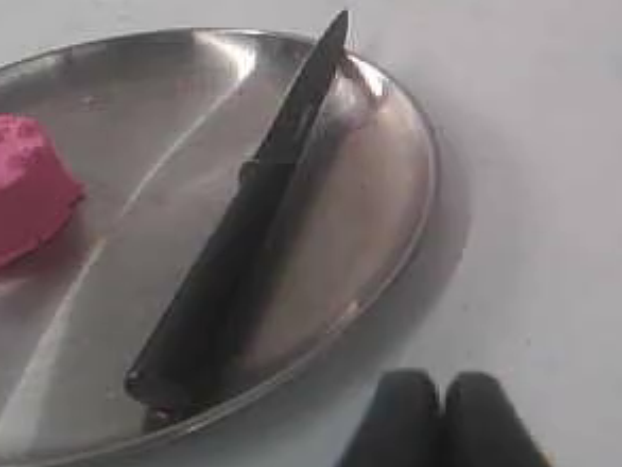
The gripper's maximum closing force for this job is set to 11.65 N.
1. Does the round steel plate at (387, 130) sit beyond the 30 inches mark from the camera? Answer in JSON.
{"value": false}
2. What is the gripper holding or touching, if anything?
Nothing
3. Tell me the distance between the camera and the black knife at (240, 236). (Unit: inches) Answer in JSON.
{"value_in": 15.7}
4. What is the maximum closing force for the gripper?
11.65 N
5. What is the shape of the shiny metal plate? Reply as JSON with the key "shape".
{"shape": "round"}
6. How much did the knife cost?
I can't tell the knife's price from the photo.
